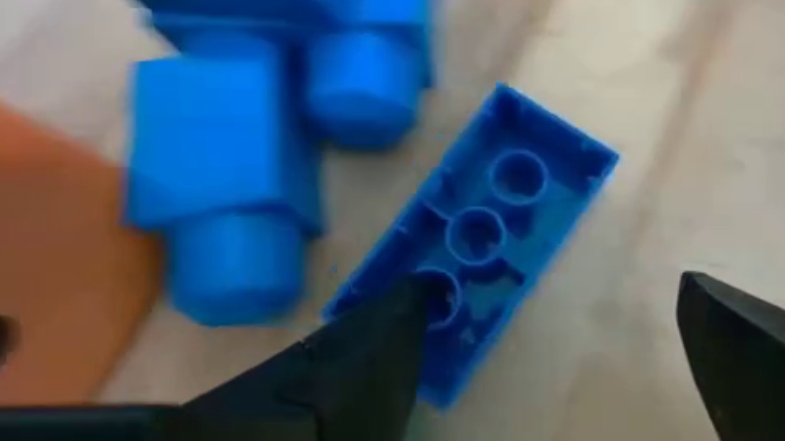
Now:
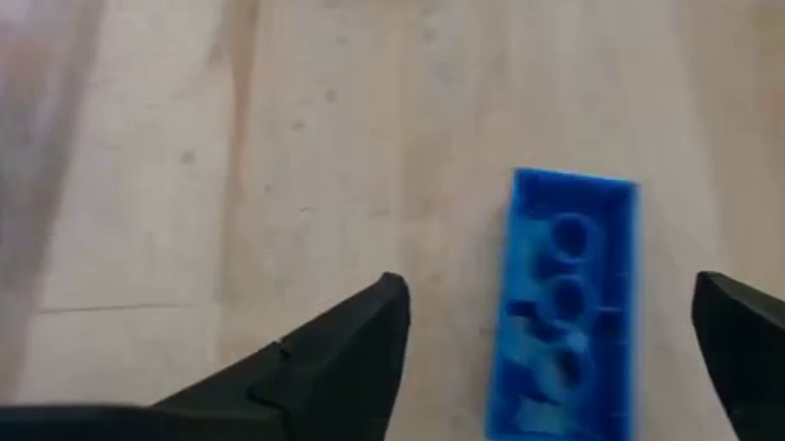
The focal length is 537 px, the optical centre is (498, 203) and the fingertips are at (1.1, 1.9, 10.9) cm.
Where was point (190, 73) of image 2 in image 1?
[638, 58]
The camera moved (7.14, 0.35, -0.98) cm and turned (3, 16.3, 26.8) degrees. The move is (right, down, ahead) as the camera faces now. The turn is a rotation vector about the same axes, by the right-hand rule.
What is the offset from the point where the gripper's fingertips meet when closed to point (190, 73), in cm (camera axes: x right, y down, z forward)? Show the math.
In image 1: (638, 58)
Lens distortion: small
With the camera's turn undone = (638, 58) rotated by (-3, -16.3, -26.8) degrees = (416, 78)
Shift in x = 416 - 190 = 226 px
Pixels from centre = 416 - 498 = -82 px
Depth = (focal length * move right - pixels from centre * move ahead) / shift = (537 * 7.14 - (-82) * (-0.98)) / 226 = (3834.18 - 80.36) / 226 = 3753.82 / 226 = 16.6 cm
Right of the camera = (x - centre x) * depth / focal length = (190 - 498) * 16.6 / 537 = -9.5 cm
Down from the camera = (y - centre y) * depth / focal length = (73 - 203) * 16.6 / 537 = -4.0 cm
Offset = (right, down, depth) - fingertips = (-9.5, -4.0, 16.6) - (1.1, 1.9, 10.9) = (-10.6, -5.9, 5.7) cm
Between the fingers? no
